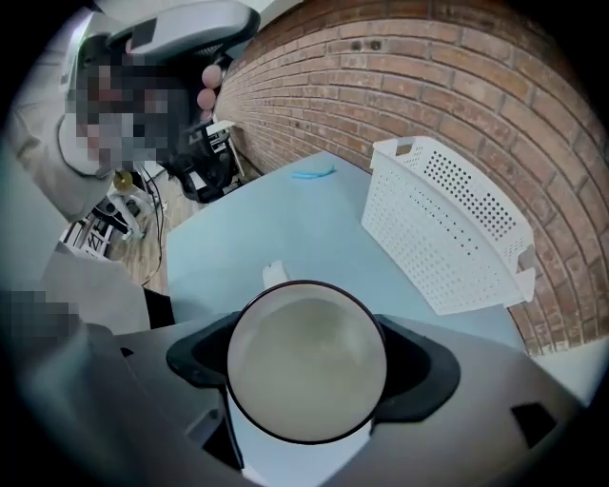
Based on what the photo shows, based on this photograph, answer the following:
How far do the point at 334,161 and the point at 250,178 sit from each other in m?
1.761

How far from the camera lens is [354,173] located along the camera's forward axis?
519 millimetres

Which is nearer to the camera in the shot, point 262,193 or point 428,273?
point 428,273

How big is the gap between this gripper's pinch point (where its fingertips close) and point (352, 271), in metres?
0.249

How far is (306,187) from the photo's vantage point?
48.9cm

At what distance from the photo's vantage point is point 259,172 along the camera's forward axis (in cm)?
194.0

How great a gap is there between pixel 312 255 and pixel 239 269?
193 mm

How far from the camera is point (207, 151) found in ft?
2.862

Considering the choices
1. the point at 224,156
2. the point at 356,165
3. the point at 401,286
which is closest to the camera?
the point at 401,286

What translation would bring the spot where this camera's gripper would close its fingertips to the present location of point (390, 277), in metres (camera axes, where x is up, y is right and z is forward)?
(-0.022, 0.211, 0.202)

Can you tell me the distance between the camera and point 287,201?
46.1 cm

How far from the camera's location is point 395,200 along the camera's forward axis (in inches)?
9.19

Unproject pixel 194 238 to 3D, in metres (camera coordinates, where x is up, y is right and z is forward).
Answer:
(0.025, -0.375, 0.416)

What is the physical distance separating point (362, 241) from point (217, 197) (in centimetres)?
133.2

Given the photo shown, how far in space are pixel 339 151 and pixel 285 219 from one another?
43.5 centimetres

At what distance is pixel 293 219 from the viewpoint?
0.419 m

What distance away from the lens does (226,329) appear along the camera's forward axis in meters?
0.081

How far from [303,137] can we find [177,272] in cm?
88.1

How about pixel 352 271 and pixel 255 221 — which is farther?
pixel 255 221

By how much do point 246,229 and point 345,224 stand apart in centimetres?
29.2

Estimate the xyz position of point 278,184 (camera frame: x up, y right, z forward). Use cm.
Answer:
(23.5, -10.2, 51.4)

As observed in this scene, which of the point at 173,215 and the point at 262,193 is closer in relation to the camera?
the point at 262,193

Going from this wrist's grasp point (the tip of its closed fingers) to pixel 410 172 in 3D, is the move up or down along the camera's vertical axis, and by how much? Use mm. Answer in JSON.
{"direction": "up", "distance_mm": 164}

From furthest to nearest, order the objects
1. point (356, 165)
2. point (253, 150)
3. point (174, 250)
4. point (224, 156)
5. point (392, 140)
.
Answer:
1. point (253, 150)
2. point (224, 156)
3. point (356, 165)
4. point (174, 250)
5. point (392, 140)

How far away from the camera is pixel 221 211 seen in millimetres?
467

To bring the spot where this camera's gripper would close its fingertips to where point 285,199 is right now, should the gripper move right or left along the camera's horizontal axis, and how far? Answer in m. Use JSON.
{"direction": "left", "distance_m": 0.058}

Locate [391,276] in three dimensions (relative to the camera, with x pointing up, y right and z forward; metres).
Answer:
(-0.073, 0.207, 0.310)
